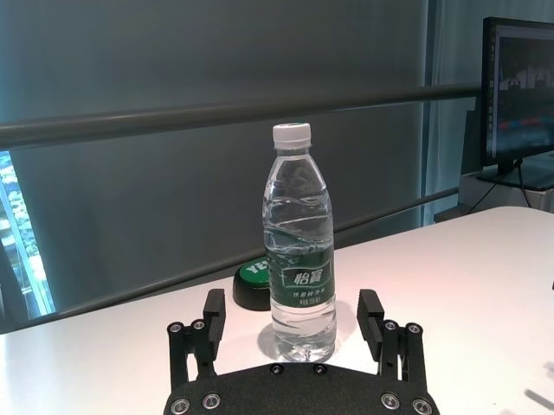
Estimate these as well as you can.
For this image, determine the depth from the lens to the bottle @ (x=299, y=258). 0.289 m
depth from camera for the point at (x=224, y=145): 0.976 m
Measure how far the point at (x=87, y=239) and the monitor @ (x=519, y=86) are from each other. 1.203 m
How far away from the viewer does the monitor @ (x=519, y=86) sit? 0.900 m
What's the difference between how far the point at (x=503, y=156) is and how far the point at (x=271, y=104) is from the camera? 0.178 m
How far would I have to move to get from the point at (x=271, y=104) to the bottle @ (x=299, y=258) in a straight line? 0.534 m
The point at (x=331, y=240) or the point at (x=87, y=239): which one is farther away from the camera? the point at (x=87, y=239)
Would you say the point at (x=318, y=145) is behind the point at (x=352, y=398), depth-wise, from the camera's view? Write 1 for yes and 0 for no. 1
